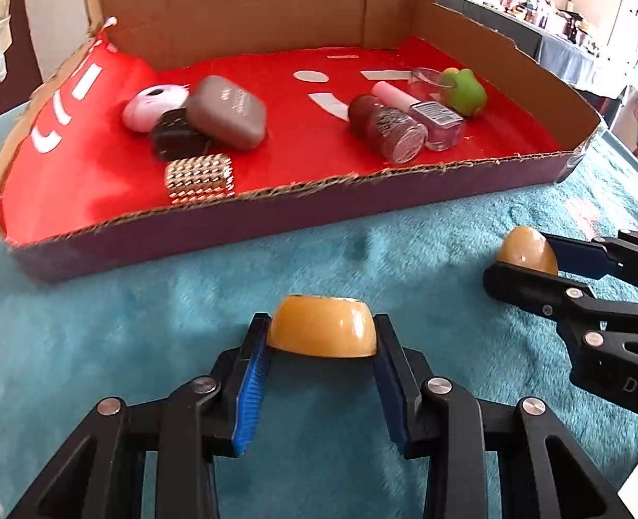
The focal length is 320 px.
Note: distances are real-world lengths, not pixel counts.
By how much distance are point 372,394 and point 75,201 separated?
0.172m

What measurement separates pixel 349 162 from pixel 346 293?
8.6 centimetres

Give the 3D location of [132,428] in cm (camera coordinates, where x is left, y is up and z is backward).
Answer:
(4.6, -4.3, -6.3)

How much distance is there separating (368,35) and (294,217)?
0.304m

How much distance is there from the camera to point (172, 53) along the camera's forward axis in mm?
261

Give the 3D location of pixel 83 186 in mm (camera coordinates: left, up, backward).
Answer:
(133, 39, -143)

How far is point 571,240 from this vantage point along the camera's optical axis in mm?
134

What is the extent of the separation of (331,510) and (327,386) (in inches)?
1.91

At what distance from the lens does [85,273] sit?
0.127 meters

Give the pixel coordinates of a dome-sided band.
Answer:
(322,333)

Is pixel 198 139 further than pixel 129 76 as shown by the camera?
No

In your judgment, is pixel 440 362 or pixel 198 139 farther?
pixel 198 139

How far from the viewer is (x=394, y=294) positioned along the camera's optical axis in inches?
5.52

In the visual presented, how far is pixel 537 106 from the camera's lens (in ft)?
0.652

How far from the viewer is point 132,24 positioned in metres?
0.216

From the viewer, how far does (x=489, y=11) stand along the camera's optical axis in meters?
0.907

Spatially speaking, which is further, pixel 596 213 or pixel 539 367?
pixel 596 213

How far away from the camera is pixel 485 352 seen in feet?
0.410
